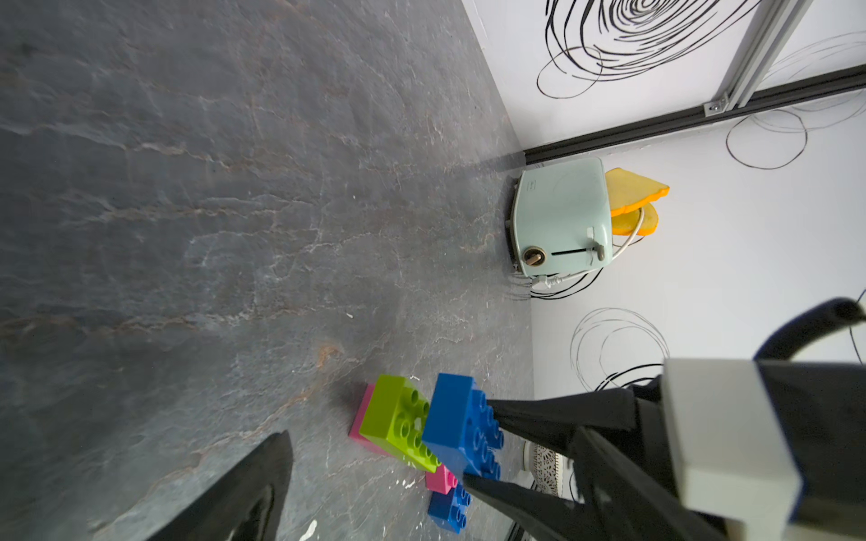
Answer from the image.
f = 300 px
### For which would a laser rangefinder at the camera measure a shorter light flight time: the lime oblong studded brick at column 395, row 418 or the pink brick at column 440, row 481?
the lime oblong studded brick

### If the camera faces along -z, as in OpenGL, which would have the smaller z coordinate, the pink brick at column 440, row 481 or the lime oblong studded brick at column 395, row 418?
the pink brick

